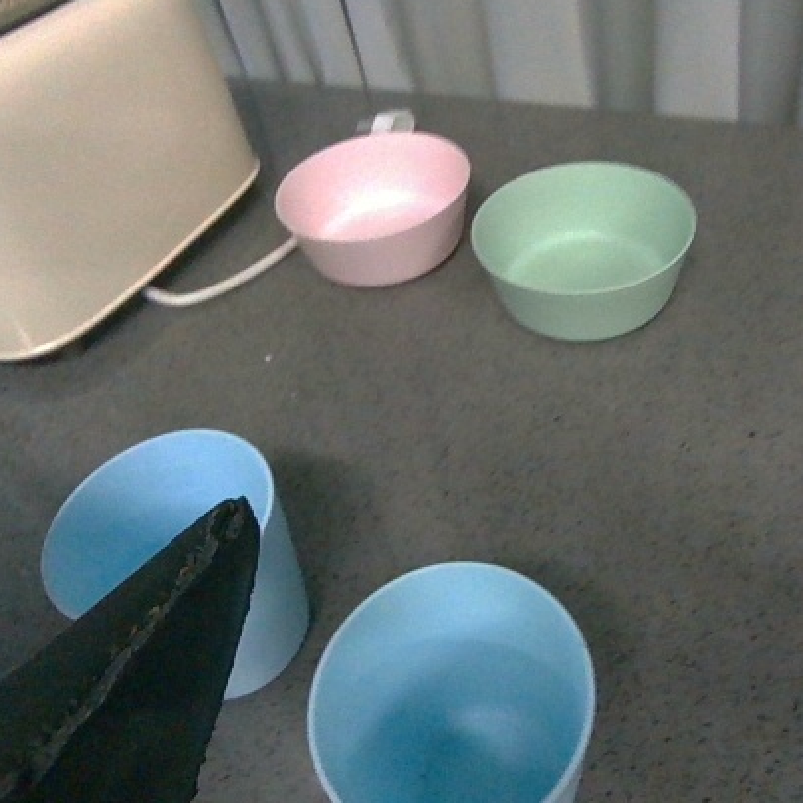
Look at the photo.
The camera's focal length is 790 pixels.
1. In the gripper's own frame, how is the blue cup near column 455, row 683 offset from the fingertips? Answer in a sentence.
Move 0.020 m to the left, 0.159 m down and 0.091 m forward.
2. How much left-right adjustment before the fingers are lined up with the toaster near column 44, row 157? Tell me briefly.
0.240 m to the left.
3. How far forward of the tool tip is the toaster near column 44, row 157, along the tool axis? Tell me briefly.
0.322 m forward.
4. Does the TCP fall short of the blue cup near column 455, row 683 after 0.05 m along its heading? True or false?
true
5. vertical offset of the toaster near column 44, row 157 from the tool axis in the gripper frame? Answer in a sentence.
The TCP, moving up or down in gripper coordinates to center on the toaster near column 44, row 157, needs to go 0.054 m down.
